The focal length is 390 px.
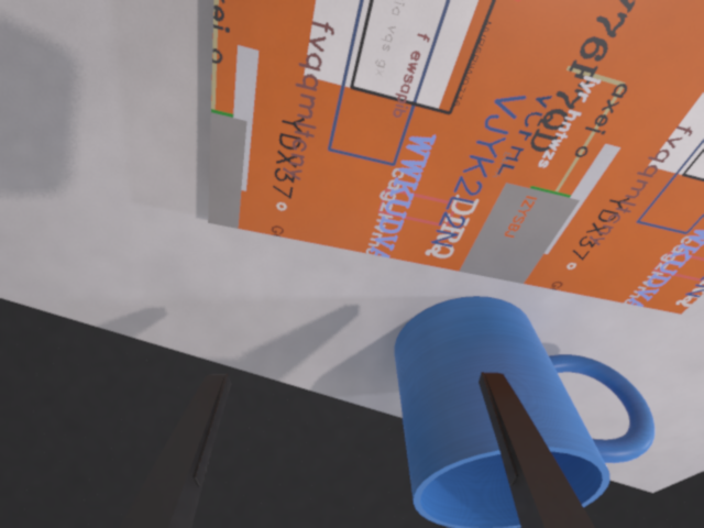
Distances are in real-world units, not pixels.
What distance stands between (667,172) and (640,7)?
66 mm

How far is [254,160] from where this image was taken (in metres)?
0.148

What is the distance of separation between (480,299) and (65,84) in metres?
0.207

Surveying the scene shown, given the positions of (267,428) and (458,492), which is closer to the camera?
(458,492)

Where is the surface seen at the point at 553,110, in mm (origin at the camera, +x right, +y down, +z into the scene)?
(72, -55, 138)

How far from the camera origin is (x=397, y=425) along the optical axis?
170.3cm

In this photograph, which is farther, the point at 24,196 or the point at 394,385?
the point at 394,385

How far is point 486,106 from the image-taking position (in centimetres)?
13.7

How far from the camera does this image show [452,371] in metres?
0.179

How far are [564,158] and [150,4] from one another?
6.23 inches

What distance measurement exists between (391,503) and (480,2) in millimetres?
2555

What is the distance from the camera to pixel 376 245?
173mm

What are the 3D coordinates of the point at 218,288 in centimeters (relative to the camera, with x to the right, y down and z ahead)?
(-7.1, 1.3, 20.5)

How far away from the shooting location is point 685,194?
0.160m

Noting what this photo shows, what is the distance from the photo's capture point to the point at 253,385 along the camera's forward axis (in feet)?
4.953

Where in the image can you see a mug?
(461, 421)

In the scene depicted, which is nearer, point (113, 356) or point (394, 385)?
point (394, 385)

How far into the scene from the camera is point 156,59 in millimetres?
139

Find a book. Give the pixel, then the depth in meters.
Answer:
(471, 136), 0.144 meters
